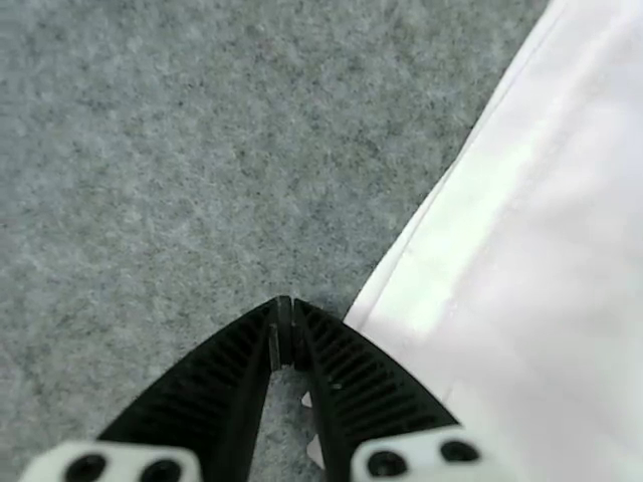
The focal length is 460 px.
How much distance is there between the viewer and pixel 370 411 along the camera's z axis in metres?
0.086

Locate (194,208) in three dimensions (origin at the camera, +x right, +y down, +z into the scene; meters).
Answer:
(-0.033, -0.008, 0.133)

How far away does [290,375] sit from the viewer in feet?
0.433

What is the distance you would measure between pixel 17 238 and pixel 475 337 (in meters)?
0.137

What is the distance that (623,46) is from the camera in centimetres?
12.1

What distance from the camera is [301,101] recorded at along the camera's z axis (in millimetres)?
128

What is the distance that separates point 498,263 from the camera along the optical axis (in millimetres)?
125

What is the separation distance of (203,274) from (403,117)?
7.2 cm

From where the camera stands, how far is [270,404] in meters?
0.133

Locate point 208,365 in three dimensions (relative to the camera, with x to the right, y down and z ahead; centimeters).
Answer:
(-2.2, 2.8, 9.9)

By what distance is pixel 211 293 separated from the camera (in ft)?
0.439

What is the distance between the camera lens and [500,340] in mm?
126

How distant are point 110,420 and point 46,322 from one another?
0.115 ft

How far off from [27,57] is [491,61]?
0.434 feet

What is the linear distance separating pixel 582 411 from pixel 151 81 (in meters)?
0.151

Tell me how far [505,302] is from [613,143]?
2.01 inches

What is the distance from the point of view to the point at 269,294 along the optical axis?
0.434ft

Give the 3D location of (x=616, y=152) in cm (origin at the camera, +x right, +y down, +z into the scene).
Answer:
(8.2, -2.2, 12.2)
